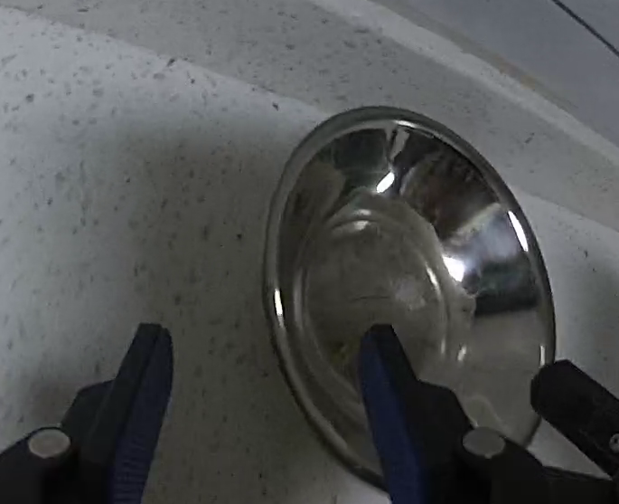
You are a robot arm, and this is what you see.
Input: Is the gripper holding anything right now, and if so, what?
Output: Nothing appears to be gripped.
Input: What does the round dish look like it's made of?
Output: It seems to be made of polished metal, probably stainless steel.
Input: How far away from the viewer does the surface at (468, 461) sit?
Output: approx. 0.078 m
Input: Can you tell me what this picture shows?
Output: A shiny metal bowl sits on a pale speckled surface, with the dark fingers of a gripper reaching in from the bottom of the view.
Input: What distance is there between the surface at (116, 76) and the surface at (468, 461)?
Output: approx. 0.150 m
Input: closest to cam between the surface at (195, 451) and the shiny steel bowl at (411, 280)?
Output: the surface at (195, 451)
